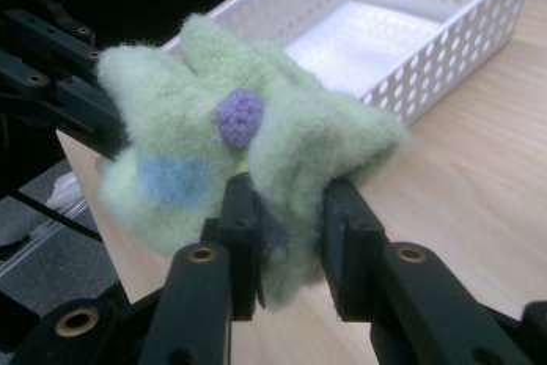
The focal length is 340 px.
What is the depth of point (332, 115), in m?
0.083
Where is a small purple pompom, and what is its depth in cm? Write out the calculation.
Pixel: (241, 106)
Edges: (225, 140), (250, 91)
Span in pixels = sqrt((250 - 225)**2 + (140 - 91)**2) = 55 px
Real span ~ 1.5 cm
Distance = focal length * real span / span in pixels = 340 * 1.5 / 55 = 9.3 cm
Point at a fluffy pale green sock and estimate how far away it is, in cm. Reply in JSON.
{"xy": [220, 109], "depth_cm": 9.4}
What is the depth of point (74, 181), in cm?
145.5
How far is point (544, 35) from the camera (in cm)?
29.6
